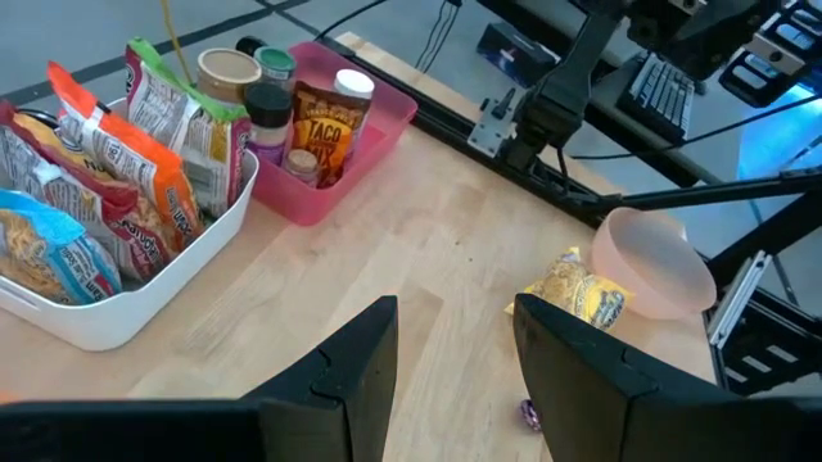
- Do we move right or left to line up with the yellow printed noodle pack located at (586,294)?
= right
- Do we move right or left to line up with the chicken ramen packet located at (55,261)?
= left
- Do we move right or left to line up with the orange packet located at (141,162)?
= left
